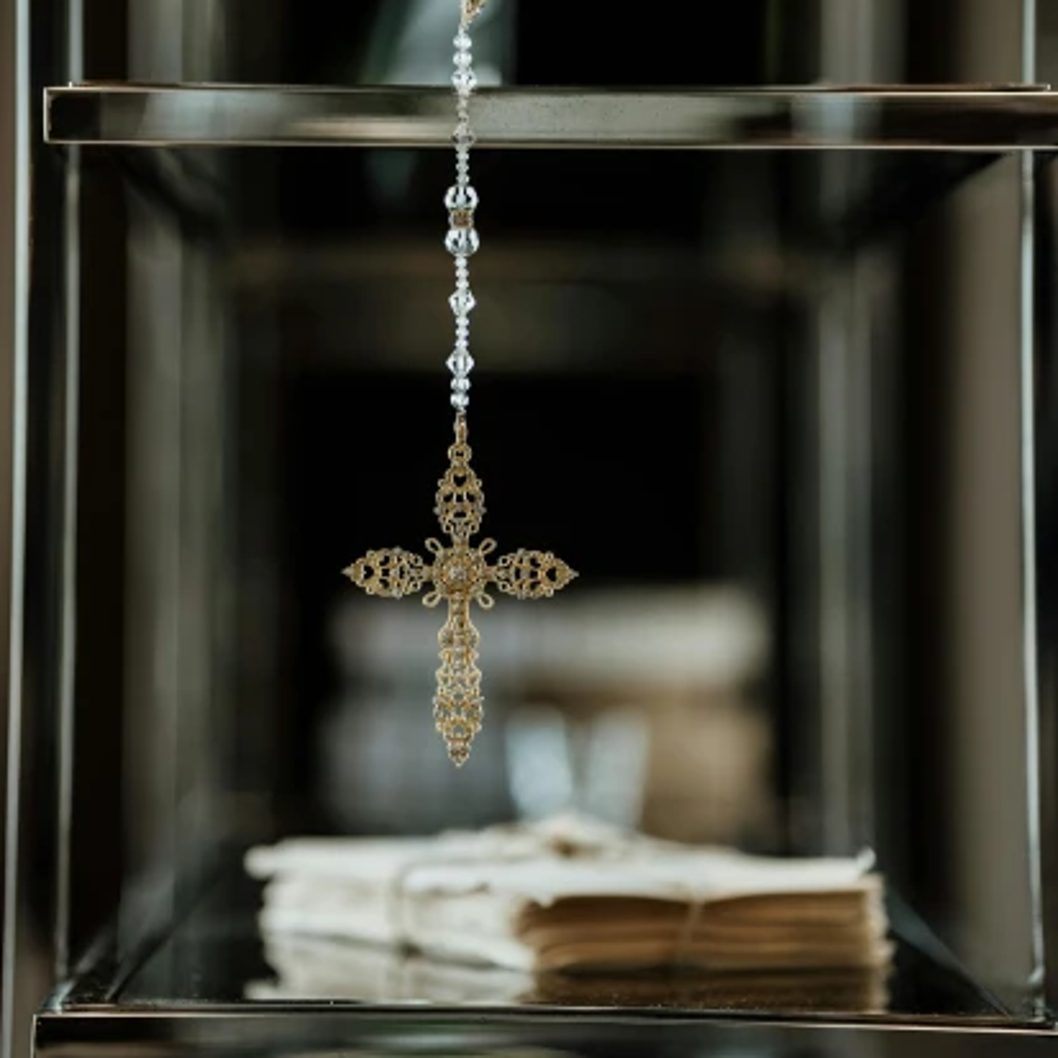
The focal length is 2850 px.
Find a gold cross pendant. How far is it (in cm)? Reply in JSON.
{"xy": [459, 590], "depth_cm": 71.7}
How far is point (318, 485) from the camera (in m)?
0.898
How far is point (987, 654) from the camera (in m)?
0.757
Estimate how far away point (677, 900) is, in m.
0.732
